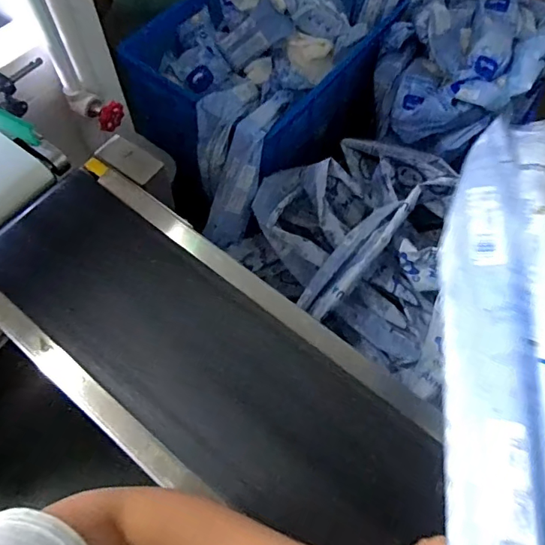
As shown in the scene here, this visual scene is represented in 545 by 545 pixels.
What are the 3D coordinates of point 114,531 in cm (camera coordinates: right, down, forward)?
(-10.8, 17.2, 36.2)

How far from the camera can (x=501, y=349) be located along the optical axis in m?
0.43

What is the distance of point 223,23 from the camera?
1.45 metres

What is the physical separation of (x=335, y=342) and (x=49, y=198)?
1.470 feet

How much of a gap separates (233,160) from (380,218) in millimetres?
396

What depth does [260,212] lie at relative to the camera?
4.087ft

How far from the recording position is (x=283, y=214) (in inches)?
49.68

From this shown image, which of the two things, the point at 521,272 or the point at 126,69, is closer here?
the point at 521,272

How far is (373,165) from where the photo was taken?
1.44 meters

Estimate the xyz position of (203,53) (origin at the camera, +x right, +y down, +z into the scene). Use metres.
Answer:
(-0.203, -0.647, 1.368)

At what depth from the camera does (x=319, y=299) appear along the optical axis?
46.29 inches

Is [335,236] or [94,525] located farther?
[335,236]

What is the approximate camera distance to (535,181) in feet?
1.71

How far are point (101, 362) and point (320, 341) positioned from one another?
10.48 inches

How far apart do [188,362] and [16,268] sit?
0.27m

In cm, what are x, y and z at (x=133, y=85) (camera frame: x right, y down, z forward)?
(-47.9, -64.9, 161.4)

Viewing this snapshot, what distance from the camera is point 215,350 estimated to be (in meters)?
0.63

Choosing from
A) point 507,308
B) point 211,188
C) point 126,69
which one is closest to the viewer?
point 507,308

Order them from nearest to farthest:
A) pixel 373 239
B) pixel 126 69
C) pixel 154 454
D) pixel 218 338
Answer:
pixel 154 454, pixel 218 338, pixel 373 239, pixel 126 69

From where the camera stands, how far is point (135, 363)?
62.3 centimetres

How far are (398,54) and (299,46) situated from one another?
30.0cm

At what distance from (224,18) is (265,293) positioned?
1148mm

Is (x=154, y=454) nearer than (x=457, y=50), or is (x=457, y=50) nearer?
(x=154, y=454)
